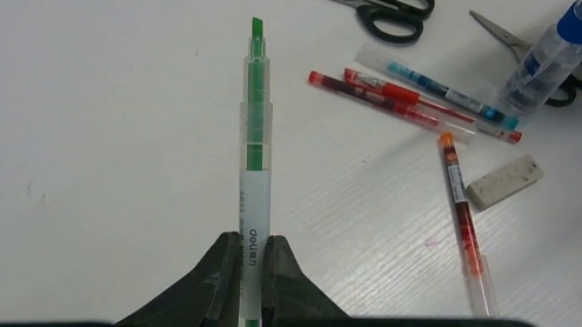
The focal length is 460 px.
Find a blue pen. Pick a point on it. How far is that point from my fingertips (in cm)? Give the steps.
Where the fingertips would meet: at (251, 244), depth: about 14.9 cm
Blue pen: at (369, 58), depth: about 39.3 cm
Forward = object depth - fingertip depth = 39.3 - 14.9 = 24.4 cm
Right of the fingertips: about 9.1 cm
Down from the fingertips: about -13.3 cm
Distance = sqrt(forward^2 + right^2 + down^2) = sqrt(24.4^2 + 9.1^2 + (-13.3)^2) = 29.2 cm
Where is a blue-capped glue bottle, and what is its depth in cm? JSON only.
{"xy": [566, 41], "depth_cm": 28.6}
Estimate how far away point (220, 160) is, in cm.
36.7
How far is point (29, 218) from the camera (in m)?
0.360
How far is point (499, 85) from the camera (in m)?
0.376
